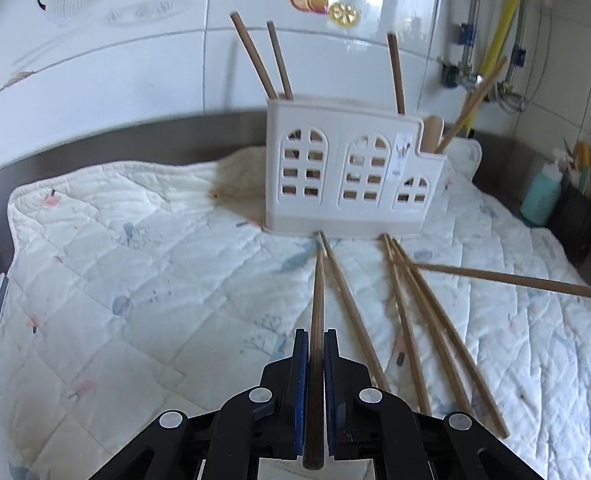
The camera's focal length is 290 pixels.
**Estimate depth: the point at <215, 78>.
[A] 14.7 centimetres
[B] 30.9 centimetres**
B

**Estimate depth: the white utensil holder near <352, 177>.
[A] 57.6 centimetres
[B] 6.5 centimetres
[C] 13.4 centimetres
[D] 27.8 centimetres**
D

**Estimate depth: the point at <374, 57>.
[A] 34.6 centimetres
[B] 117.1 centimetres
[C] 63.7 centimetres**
A

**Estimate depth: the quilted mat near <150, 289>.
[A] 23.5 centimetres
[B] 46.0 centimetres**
A

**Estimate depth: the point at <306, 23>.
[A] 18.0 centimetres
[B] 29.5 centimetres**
B

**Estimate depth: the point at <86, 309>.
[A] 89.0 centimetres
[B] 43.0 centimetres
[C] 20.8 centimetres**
C

